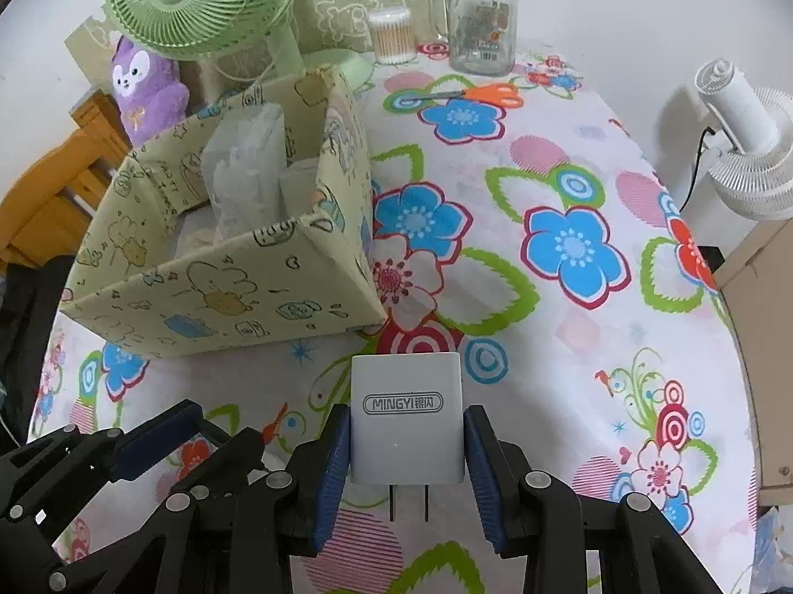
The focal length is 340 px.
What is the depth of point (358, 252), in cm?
16.0
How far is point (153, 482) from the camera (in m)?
0.182
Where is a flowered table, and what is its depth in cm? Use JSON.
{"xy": [577, 337], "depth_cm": 18.9}
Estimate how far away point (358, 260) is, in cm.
15.6
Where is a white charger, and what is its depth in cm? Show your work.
Pixel: (405, 418)
Edge pixels: (404, 354), (408, 486)
Span in the image = sqrt((408 - 404)^2 + (486 - 354)^2) = 132 px
True span ≈ 4.6 cm
Depth = focal length * true span / span in the image = 340 * 4.6 / 132 = 11.8 cm
